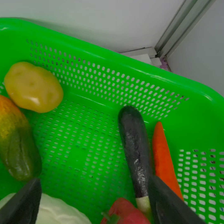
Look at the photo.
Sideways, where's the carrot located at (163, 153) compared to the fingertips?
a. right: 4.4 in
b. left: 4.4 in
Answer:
a
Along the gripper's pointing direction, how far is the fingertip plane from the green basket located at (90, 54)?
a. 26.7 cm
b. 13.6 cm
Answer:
b
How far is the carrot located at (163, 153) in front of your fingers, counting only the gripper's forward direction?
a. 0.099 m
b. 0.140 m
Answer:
a
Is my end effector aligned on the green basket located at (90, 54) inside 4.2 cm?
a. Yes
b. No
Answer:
b
